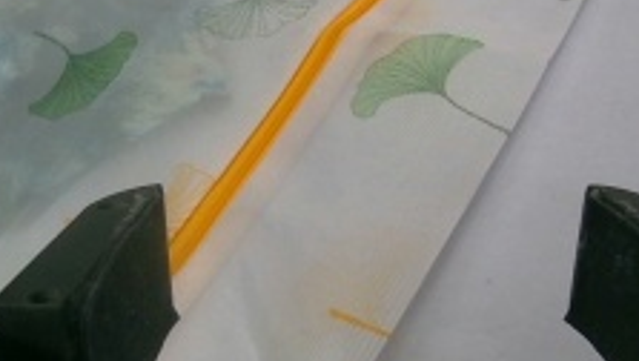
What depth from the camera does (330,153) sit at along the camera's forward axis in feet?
0.715

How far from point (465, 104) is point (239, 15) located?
124 mm

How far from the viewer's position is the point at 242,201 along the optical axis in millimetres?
216

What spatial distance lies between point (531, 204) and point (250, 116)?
113mm

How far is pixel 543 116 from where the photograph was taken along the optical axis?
0.664 feet

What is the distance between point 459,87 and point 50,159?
6.62 inches

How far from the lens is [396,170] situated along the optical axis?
0.204 metres

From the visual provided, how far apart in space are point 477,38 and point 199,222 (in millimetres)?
123

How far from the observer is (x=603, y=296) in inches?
3.52

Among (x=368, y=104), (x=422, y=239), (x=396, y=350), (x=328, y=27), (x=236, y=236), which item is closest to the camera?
(x=396, y=350)

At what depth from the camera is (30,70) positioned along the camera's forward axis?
28.6 cm

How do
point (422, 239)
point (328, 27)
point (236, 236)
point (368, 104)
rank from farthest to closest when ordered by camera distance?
point (328, 27) > point (368, 104) > point (236, 236) > point (422, 239)

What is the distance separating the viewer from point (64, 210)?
239mm

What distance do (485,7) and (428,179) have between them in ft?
0.299

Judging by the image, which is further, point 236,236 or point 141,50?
point 141,50

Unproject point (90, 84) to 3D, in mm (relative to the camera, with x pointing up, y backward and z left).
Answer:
(41, -275, 99)

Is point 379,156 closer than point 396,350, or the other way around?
point 396,350

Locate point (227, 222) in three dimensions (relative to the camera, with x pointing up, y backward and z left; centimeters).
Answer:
(-1.4, -21.2, 3.1)

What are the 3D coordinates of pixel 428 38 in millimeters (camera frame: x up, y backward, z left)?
(55, -245, -43)

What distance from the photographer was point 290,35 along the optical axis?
27.0cm

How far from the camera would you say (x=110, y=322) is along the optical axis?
76 millimetres

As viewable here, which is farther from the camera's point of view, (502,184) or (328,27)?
(328,27)

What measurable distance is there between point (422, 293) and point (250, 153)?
0.090 metres
